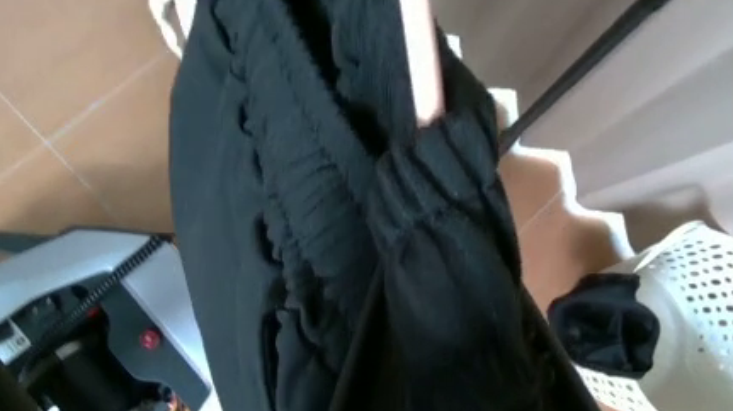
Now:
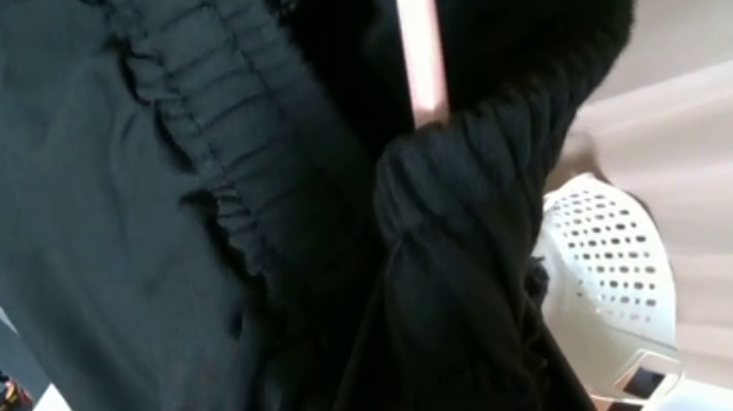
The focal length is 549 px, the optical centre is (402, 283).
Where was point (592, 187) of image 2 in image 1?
[707, 237]
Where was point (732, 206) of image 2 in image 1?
out of view
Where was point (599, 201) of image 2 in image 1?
[715, 251]
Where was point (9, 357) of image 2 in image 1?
[176, 377]
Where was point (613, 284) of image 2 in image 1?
out of view
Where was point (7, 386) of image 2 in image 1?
[171, 406]
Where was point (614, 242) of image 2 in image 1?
out of view
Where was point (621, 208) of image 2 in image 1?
out of view
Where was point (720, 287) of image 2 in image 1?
out of view
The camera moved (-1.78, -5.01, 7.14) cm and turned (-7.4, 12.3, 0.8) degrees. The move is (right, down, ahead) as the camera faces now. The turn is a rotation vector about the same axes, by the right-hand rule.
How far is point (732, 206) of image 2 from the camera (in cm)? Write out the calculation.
In image 1: out of view, so can't triangulate
Depth ≈ 86.4 cm
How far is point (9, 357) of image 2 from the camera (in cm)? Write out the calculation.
In image 1: (176, 377)
Lens distortion: too large to triangulate
Depth ≈ 73.2 cm
